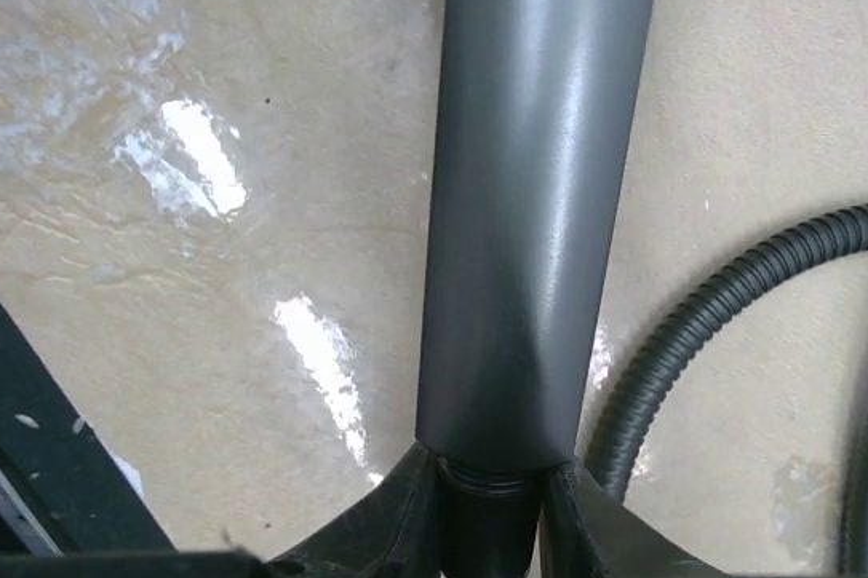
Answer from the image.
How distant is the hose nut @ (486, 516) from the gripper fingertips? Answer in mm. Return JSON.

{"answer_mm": 24}

